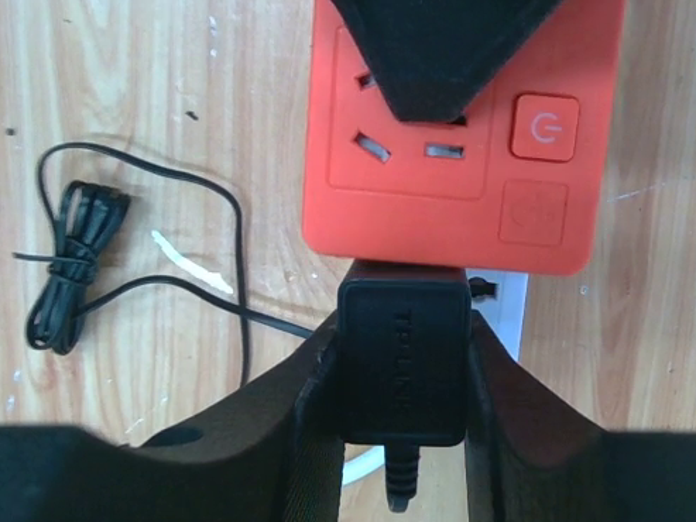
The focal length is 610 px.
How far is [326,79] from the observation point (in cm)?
11.6

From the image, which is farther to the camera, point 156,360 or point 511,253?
point 156,360

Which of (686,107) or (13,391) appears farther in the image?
(13,391)

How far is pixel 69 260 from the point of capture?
0.21 m

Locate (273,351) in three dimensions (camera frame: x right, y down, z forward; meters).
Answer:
(-0.026, 0.033, 0.227)

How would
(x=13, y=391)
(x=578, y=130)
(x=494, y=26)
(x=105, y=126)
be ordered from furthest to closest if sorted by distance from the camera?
1. (x=13, y=391)
2. (x=105, y=126)
3. (x=578, y=130)
4. (x=494, y=26)

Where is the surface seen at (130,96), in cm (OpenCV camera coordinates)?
(-7.2, -5.5, 21.3)

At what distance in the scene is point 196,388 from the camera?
0.765 ft

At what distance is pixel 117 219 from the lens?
0.22 metres

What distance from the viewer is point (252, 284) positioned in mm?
223

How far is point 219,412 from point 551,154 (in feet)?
0.24

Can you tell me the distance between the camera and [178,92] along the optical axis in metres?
0.21

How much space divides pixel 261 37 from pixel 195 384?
4.94 inches

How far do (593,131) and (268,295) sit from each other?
139mm

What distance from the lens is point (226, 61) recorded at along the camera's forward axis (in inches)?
8.18

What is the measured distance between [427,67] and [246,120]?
0.411 feet

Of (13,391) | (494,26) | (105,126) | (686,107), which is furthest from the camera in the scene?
(13,391)

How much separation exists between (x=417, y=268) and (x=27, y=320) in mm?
164

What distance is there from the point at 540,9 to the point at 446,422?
78mm

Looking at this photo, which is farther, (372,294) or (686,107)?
(686,107)

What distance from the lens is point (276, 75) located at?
20.7cm

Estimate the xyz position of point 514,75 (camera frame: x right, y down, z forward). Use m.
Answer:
(0.032, -0.035, 0.112)

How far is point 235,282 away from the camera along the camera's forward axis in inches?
8.79
